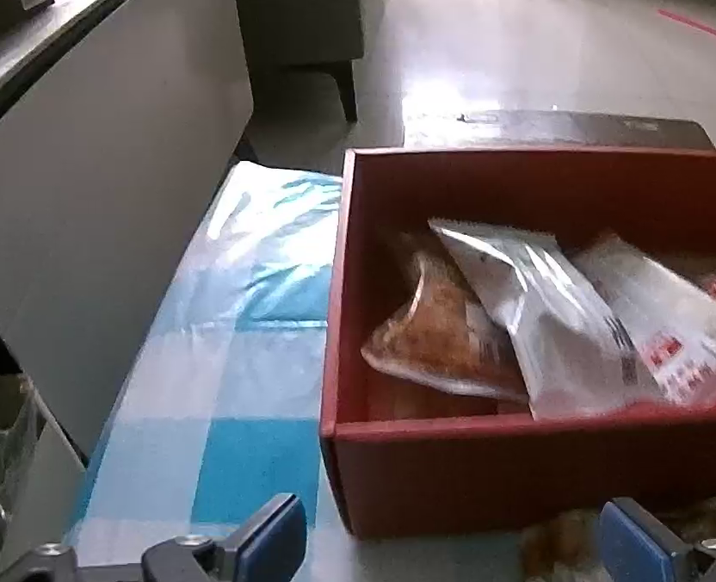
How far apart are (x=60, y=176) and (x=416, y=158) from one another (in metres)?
0.257

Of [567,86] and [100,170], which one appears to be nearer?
[100,170]

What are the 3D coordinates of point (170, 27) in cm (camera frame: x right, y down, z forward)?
(-19.2, -26.3, 58.4)

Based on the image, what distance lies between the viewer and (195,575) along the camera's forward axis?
0.282 feet

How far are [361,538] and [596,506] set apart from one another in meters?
0.093

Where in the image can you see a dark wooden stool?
[559, 132]

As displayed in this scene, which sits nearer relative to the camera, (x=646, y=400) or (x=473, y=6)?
(x=646, y=400)

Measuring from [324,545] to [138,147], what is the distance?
1.365ft

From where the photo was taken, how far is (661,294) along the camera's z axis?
10.95 inches

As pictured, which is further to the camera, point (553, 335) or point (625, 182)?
point (625, 182)

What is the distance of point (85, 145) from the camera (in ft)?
1.466

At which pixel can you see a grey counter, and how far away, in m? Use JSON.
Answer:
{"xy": [14, 57], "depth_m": 0.357}

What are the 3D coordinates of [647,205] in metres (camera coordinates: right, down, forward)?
(0.161, -0.051, 0.333)

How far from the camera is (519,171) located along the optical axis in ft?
1.078

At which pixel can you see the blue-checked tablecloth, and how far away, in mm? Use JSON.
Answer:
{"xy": [241, 364], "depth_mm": 317}

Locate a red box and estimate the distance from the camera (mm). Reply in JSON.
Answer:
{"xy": [620, 459], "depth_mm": 198}

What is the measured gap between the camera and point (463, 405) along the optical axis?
26.2 cm

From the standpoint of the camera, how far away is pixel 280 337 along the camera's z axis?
1.083 ft

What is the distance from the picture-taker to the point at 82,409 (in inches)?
17.28

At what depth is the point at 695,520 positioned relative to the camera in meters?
0.211

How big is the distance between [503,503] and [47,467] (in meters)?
0.299
